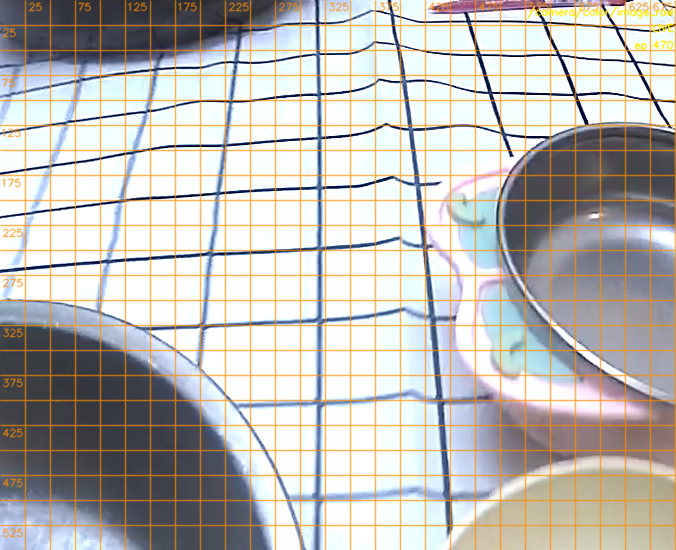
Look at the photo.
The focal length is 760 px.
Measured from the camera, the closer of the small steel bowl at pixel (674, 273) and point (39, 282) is the small steel bowl at pixel (674, 273).
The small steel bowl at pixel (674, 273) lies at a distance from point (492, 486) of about 0.102 m.
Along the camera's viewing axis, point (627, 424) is 0.192 m out.
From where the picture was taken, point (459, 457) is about 0.254 m away.
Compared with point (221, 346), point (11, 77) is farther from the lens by 0.146 m.
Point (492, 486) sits 0.246 m from the camera.
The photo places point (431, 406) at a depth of 0.268 m.
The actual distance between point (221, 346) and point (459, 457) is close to 0.100 m.
